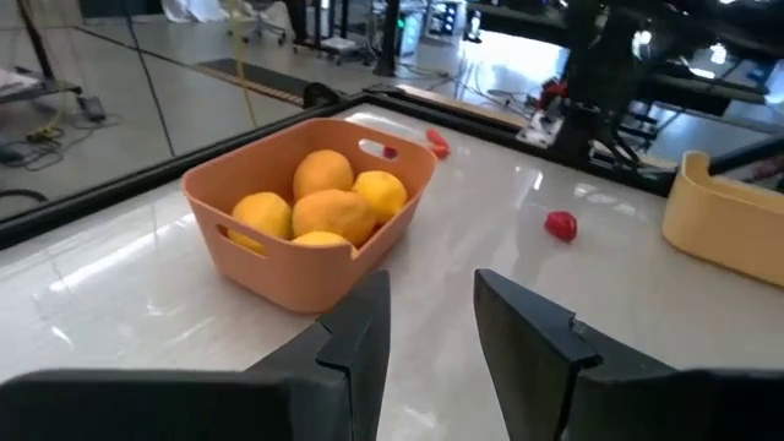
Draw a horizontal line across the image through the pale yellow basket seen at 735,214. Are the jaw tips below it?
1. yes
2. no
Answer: 1.
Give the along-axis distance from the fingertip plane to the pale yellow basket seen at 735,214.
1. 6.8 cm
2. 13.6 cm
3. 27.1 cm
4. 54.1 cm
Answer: 3.
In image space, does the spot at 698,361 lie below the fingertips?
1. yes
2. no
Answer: 1.
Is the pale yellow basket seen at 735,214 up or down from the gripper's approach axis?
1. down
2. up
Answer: 1.
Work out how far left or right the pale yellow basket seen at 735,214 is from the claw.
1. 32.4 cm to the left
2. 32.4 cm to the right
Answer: 2.
